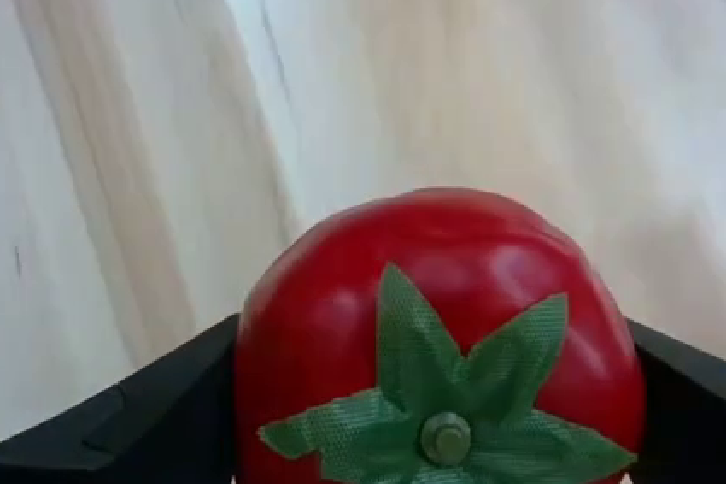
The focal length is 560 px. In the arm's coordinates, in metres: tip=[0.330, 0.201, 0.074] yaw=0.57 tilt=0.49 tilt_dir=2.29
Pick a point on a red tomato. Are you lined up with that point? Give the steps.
Red tomato: pixel (438, 356)
Spot straight below the gripper: (439, 344)
Error right in the picture ≈ -0.001 m
Error up in the picture ≈ 0.001 m
Picture right, in the arm's axes = (cos(yaw), sin(yaw)) = (cos(0.57), sin(0.57)) = (0.842, 0.540)
Picture up, in the arm's axes = (-sin(yaw), cos(yaw)) = (-0.540, 0.842)
Move = error right * picture right + error up * picture up = -0.001 * (0.842, 0.540) + 0.001 * (-0.540, 0.842) = (-0.001, 0.000) m
New position = tip + move = (0.330, 0.201) + (-0.001, 0.000) = (0.329, 0.201) m
Length of the move = sqrt((-0.001)^2 + 0.000^2) = 0.001 m
Lined up (within 0.02 m)? 0.001 < 0.02, so yes
